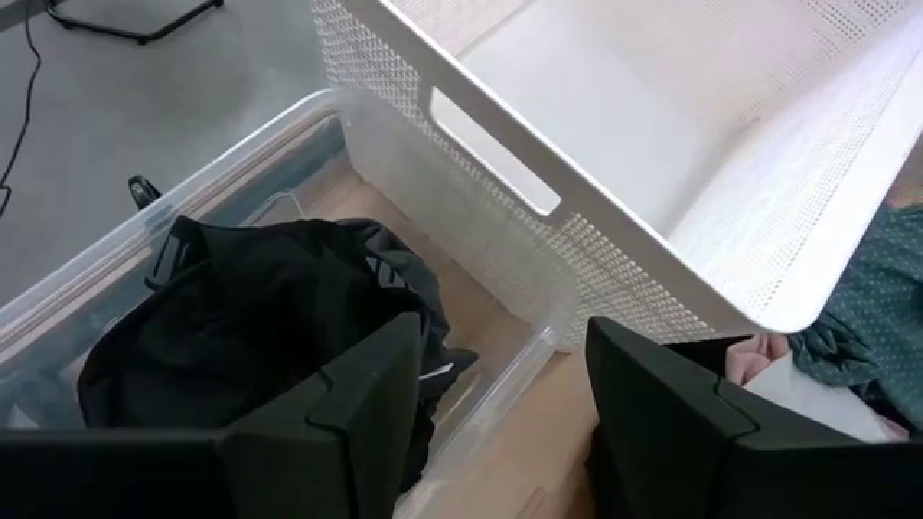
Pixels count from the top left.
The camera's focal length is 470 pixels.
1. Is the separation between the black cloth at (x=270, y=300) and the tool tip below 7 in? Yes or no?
Yes
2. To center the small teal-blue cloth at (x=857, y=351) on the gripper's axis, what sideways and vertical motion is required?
Right 10.9 in / down 4.8 in
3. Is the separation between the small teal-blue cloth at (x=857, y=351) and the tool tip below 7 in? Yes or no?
No
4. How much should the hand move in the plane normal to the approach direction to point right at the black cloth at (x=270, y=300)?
Left 3.7 in / down 1.1 in
